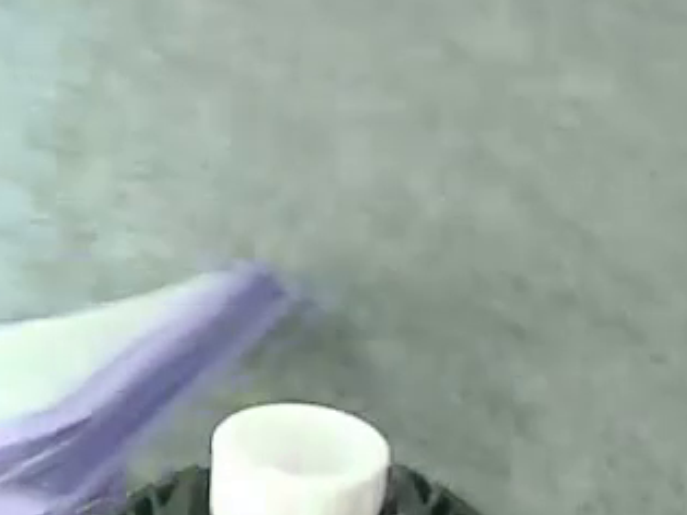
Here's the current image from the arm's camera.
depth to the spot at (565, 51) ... 377 mm
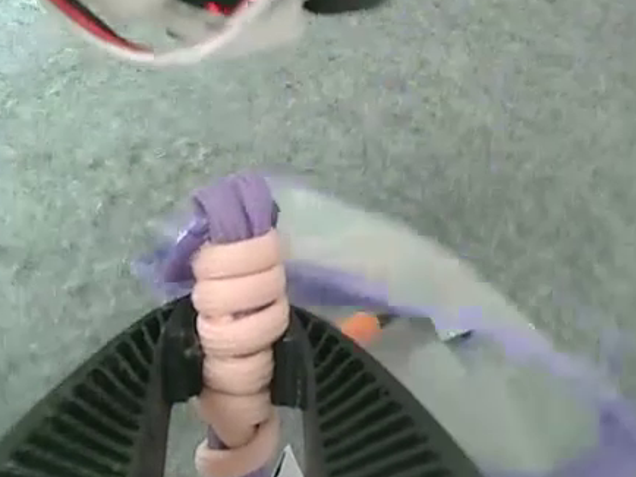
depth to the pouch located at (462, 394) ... 313 mm
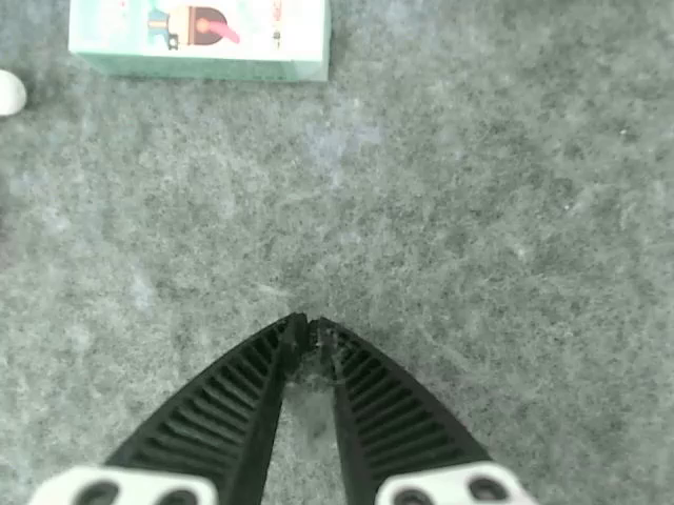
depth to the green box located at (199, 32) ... 108 mm
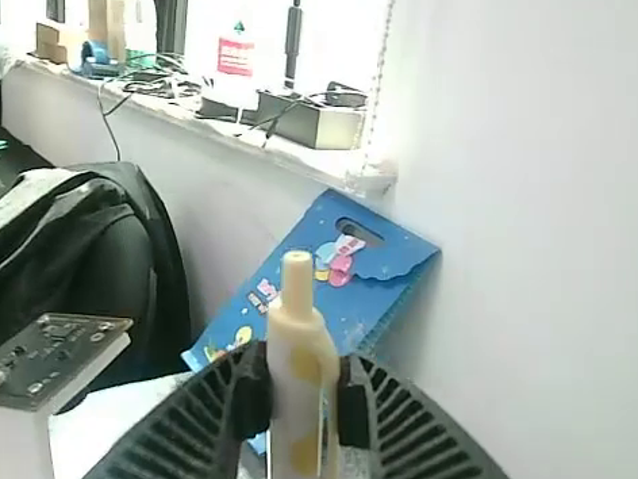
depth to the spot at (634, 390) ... 460 mm
